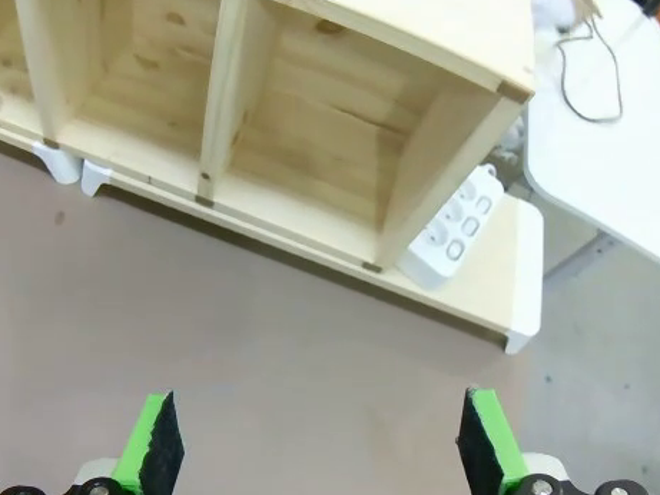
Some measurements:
Which is closer: the spot at (x=646, y=374), the spot at (x=40, y=332)? Answer in a sentence.
Between the spot at (x=40, y=332) and the spot at (x=646, y=374), the nearer to the camera turns out to be the spot at (x=40, y=332).

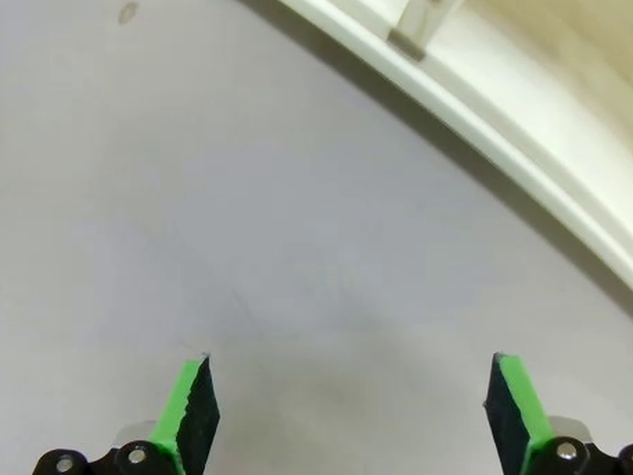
Which is closer: the spot at (x=615, y=81), the spot at (x=542, y=452)? Answer in a sentence.
Between the spot at (x=542, y=452) and the spot at (x=615, y=81), the nearer to the camera turns out to be the spot at (x=542, y=452).

